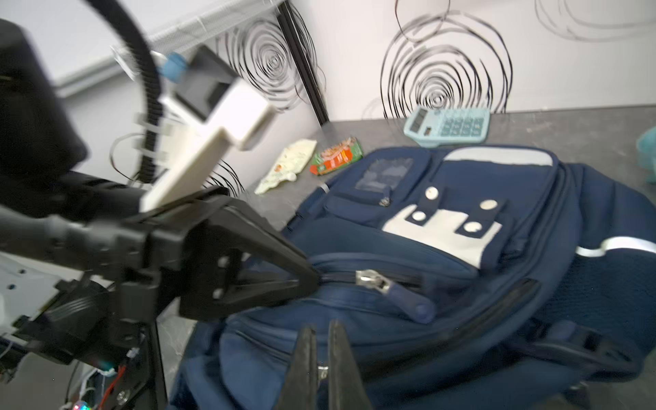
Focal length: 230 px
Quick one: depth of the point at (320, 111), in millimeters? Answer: Approx. 886 mm
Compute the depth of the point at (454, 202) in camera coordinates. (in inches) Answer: Approx. 10.2 in
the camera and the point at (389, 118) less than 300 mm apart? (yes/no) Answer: No
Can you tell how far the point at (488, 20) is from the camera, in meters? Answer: Approx. 0.433 m
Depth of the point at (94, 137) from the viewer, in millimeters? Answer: Approx. 533 mm
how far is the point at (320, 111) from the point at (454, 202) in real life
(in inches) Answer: Approx. 28.6 in
